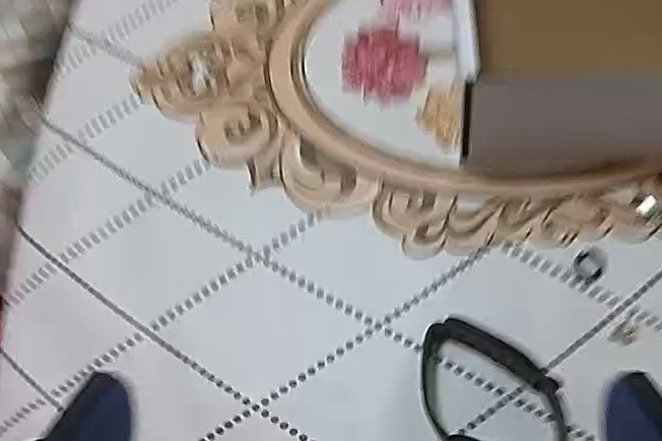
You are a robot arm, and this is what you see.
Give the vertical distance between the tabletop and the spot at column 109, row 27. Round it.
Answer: 0 centimeters.
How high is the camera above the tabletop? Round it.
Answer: 26 centimeters.
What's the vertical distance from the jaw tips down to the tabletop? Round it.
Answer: 13 centimeters.
